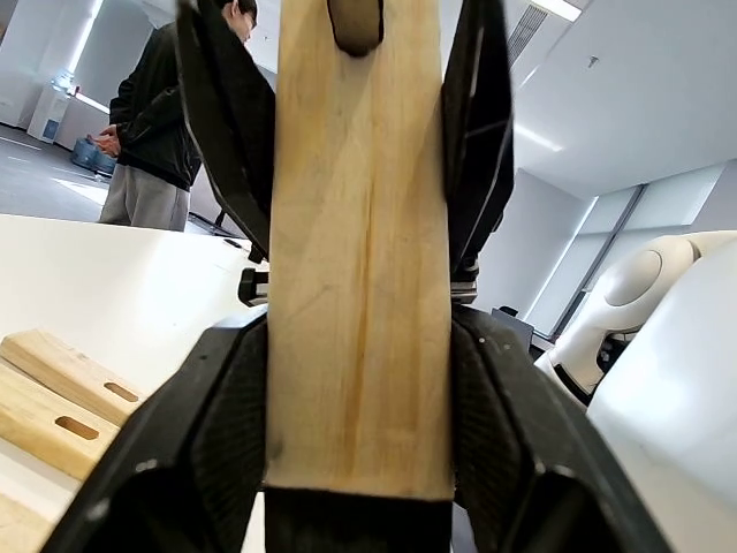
Q: Along the viewing direction, how far away is pixel (361, 30)? Give it in meters. A rough figure will do. Just the number.
A: 0.08
Q: What's the length of the vector from pixel (244, 519) to pixel (448, 160)? Give it in meters. A rough figure will do. Just the number.
A: 0.09
Q: How far away from the viewer does pixel (244, 519) sit? Give it in meters. A rough figure will do. Just the number.
A: 0.07
Q: I need to know if pixel (448, 160) is closer than 0.18 meters to the camera. Yes or no?
A: Yes
Q: What depth would a depth sensor at the camera report for pixel (477, 213)? Give it in meters. A rough figure will do. Just the number.
A: 0.08
Q: Say the depth of pixel (371, 154). Give it in meters. A rough figure will do. Just the number.
A: 0.08
Q: I want to know how far pixel (348, 317) is from the camera. Give it in meters. A rough figure will do. Just the number.
A: 0.08
Q: Between pixel (371, 154) and pixel (348, 317), what's the distance? Give it in meters. A rough figure will do. Just the number.
A: 0.04
